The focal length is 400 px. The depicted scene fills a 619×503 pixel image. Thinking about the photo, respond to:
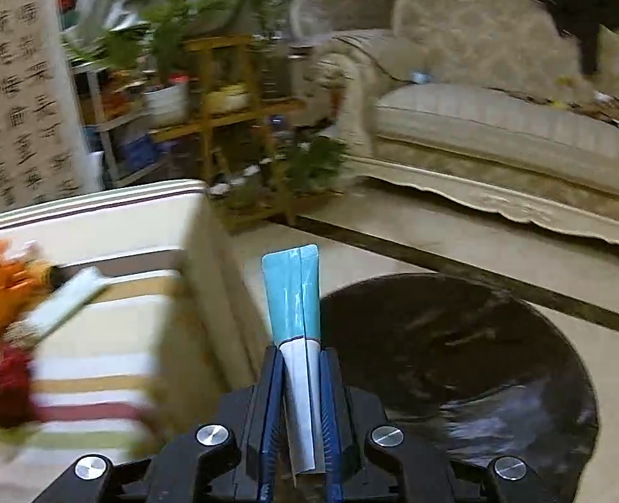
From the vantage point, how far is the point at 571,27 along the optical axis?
1323 millimetres

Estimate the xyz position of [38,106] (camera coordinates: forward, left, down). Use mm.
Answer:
(899, 787, -431)

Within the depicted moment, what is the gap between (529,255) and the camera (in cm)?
130.3

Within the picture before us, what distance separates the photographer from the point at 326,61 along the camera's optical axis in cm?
153.8

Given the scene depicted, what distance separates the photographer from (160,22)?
1076 millimetres

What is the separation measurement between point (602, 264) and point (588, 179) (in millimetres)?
353

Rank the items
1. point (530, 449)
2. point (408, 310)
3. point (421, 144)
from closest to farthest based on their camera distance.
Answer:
point (530, 449) < point (408, 310) < point (421, 144)

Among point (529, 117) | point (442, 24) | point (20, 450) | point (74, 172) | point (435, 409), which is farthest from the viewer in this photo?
point (442, 24)

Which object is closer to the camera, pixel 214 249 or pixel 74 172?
pixel 214 249

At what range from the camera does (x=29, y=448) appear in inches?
6.30

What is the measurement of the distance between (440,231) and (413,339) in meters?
1.160

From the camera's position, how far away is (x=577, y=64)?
4.499 ft

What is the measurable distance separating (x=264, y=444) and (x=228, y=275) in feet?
1.409

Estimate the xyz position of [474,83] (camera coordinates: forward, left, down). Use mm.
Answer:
(1704, -810, -832)

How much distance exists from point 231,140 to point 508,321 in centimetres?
129.1

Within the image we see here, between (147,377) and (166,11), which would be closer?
(147,377)

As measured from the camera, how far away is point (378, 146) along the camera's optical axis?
1.599 meters

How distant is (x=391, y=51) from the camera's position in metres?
1.601

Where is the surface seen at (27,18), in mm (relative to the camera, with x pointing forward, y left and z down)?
(762, 795, -671)

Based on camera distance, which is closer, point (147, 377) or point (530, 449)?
point (147, 377)

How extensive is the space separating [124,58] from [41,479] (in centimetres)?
135.5

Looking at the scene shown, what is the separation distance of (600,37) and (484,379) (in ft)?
6.116

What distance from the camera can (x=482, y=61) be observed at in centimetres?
165.0
